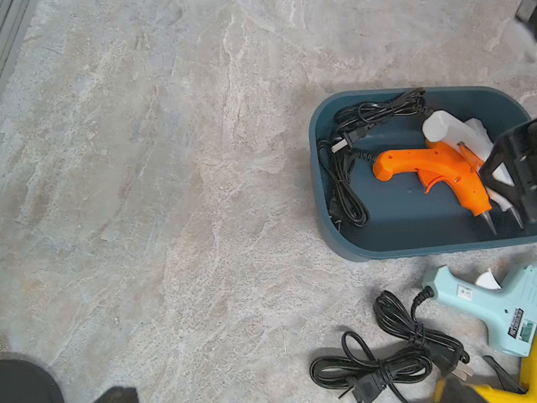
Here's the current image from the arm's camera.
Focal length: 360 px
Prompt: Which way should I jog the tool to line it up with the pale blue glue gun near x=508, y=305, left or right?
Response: Right.

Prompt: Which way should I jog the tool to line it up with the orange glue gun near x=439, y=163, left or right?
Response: Right.

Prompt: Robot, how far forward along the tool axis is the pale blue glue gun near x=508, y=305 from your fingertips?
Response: 201 mm.

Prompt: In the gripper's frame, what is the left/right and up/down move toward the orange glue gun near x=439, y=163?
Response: Right 158 mm, down 63 mm.

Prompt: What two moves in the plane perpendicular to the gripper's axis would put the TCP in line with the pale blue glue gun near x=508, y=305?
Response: Right 206 mm, down 159 mm.

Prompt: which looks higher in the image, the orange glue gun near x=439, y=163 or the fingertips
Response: The orange glue gun near x=439, y=163.

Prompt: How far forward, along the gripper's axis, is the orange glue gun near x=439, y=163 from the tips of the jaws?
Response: 299 mm.

